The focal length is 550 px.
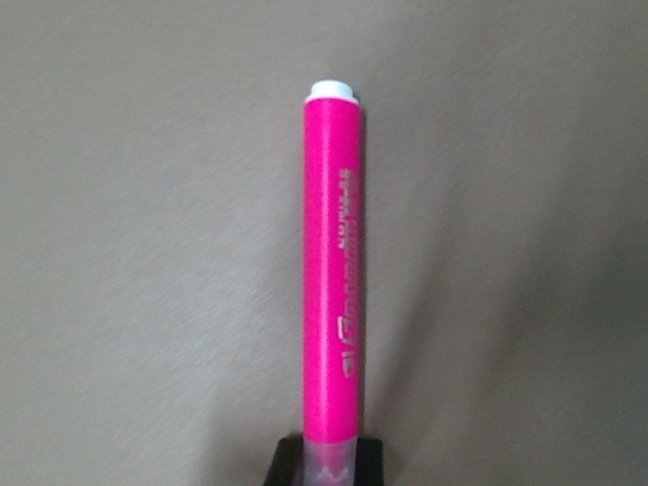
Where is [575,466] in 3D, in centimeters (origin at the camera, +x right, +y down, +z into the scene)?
(6.9, 6.1, 14.2)

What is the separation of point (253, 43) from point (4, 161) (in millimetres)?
77

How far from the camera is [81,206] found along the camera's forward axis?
0.157 metres

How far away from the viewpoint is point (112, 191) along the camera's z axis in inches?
6.16

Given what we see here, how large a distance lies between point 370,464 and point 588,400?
6.2 cm

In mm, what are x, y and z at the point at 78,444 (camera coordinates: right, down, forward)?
(-69, 57, 156)

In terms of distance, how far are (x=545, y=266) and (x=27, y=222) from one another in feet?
0.472

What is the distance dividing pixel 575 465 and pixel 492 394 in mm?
30

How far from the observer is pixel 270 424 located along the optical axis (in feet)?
0.510

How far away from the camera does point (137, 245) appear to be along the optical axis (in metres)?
0.156

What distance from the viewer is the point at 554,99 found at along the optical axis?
0.478 ft

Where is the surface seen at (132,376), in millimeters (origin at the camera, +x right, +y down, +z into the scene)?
(-54, 38, 156)

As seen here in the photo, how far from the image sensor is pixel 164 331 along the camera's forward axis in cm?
15.8

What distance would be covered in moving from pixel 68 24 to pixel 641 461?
0.199 metres

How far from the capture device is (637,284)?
0.142m

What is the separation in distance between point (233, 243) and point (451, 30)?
0.275 feet

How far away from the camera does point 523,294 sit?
0.479ft

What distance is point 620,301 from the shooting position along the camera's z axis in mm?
143
